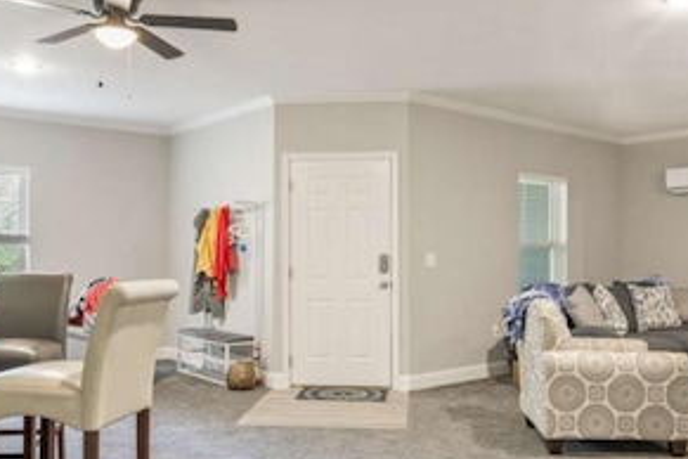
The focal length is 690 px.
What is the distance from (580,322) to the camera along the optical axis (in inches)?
228

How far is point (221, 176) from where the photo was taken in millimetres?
6595

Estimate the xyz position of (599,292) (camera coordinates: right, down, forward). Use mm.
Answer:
(2280, 559, 6121)

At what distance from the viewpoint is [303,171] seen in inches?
230

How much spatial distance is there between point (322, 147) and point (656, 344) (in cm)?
315

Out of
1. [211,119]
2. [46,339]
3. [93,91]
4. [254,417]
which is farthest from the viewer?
[211,119]

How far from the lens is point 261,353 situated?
5980mm

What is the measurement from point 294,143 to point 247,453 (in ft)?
9.04

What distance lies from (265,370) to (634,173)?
4820 mm

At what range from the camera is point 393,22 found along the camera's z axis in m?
3.99

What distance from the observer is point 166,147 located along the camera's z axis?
24.4 feet

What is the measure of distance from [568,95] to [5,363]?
4784 millimetres

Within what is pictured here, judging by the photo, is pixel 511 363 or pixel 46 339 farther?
pixel 511 363

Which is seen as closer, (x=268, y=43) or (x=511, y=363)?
(x=268, y=43)

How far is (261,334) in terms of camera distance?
6.03 meters

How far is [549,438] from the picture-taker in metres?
3.96

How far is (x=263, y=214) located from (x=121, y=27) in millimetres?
2855

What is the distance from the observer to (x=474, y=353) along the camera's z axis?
6.23 meters

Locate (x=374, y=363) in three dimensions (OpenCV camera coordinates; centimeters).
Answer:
(26, 112, 573)

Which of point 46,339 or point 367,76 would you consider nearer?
point 46,339

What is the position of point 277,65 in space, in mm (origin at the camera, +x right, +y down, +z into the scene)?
(-464, -1158, 4851)

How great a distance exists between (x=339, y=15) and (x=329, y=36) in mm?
382

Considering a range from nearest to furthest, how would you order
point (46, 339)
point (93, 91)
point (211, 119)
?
point (46, 339) < point (93, 91) < point (211, 119)
